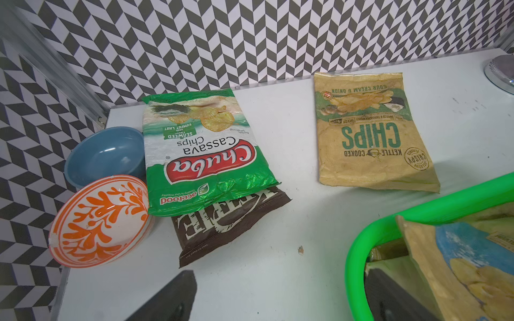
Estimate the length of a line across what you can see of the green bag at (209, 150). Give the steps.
True size ~ 19.3 cm
Endpoints: (145, 156), (258, 147)
Size in the image = sqrt((258 - 145)**2 + (156 - 147)**2) = 113 px
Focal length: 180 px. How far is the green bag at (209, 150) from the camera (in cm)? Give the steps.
Distance = focal length * true size / size in the image = 180 * 19.3 / 113 = 30.7 cm
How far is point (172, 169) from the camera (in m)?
0.29
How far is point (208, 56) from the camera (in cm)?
40.8
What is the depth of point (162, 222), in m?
0.30
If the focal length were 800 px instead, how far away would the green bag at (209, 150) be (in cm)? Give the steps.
Distance = focal length * true size / size in the image = 800 * 19.3 / 113 = 136.6 cm
